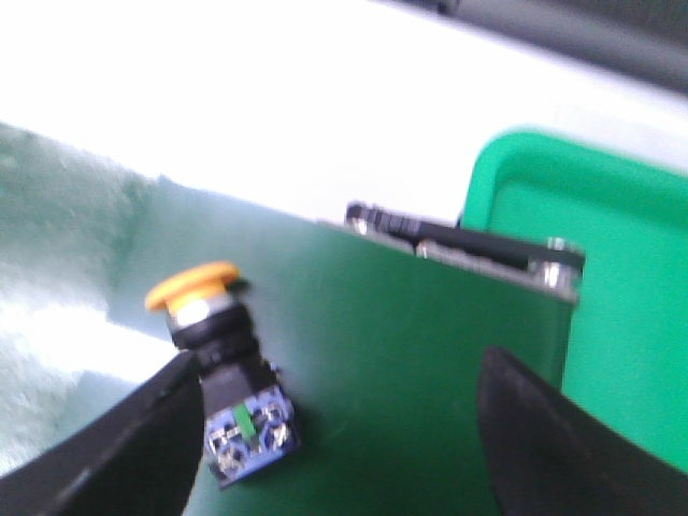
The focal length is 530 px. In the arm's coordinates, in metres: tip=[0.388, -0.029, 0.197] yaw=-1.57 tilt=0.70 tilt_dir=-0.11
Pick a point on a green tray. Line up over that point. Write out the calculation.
Green tray: pixel (541, 187)
Spot straight below the gripper: (329, 410)
Offset right in the image ≈ 0.137 m
Offset up in the image ≈ 0.135 m
Image right, in the arm's axes = (cos(yaw), sin(yaw)) = (cos(-1.57), sin(-1.57)) = (0.001, -1.000)
Image up, in the arm's axes = (-sin(yaw), cos(yaw)) = (1.000, 0.001)
Move = offset right × image right + offset up × image up = 0.137 × (0.001, -1.000) + 0.135 × (1.000, 0.001) = (0.135, -0.137) m
New position = tip + move = (0.388, -0.029) + (0.135, -0.137) = (0.523, -0.166) m
Distance to move = √(0.135² + (-0.137)²) = 0.192 m
Lined up before the move (within 0.02 m)? 0.192 ≥ 0.02, so no
